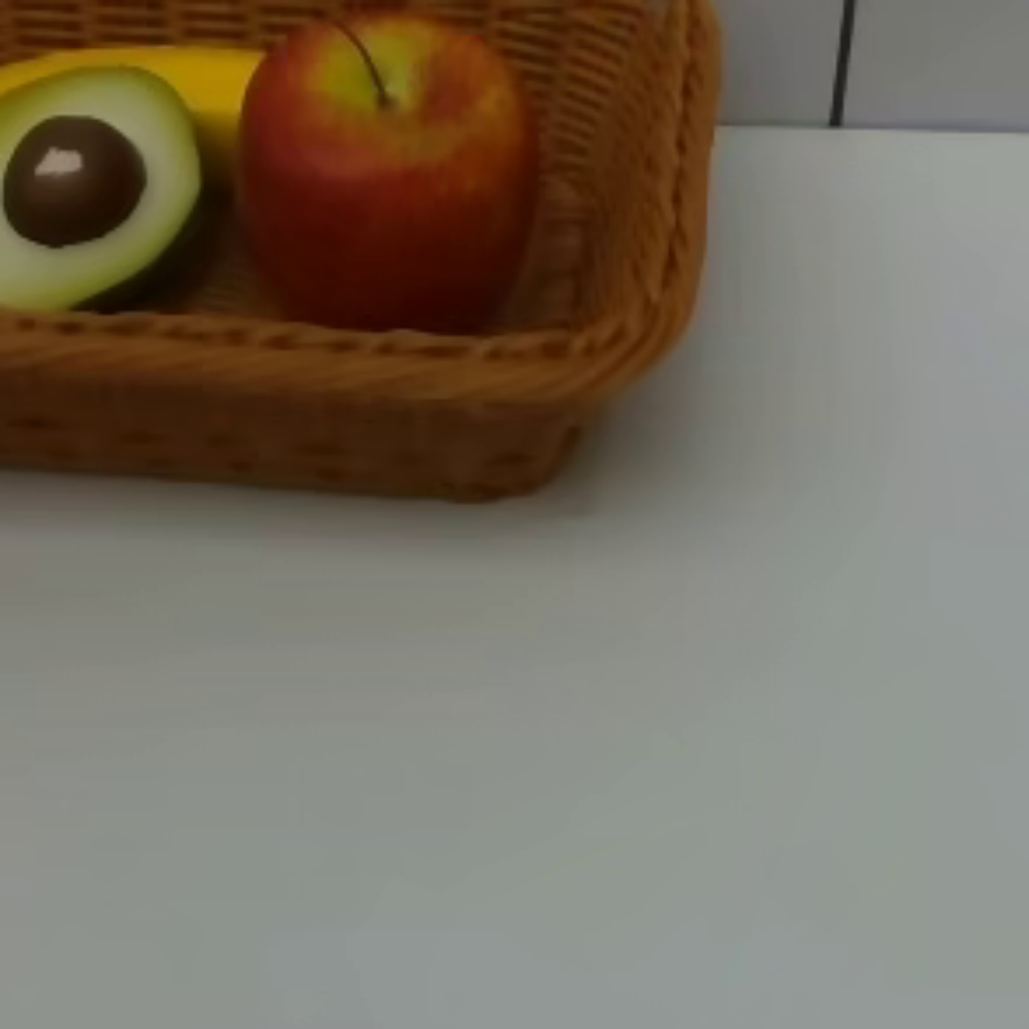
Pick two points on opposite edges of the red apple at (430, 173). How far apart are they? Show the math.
Physical size ≈ 7.8 cm
Edge pixels: (239, 173), (537, 173)
Size in pixels = 537 - 239 = 298 px
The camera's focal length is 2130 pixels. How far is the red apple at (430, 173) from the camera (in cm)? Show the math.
Depth = focal length * physical size / size in pixels = 2130 * 7.8 / 298 = 55.8 cm
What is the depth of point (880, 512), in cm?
57.7
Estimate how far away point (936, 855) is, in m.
0.497
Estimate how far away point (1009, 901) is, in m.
0.488
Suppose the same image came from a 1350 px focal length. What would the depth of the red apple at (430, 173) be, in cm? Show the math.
Depth = focal length * physical size / size in pixels = 1350 * 7.8 / 298 = 35.3 cm
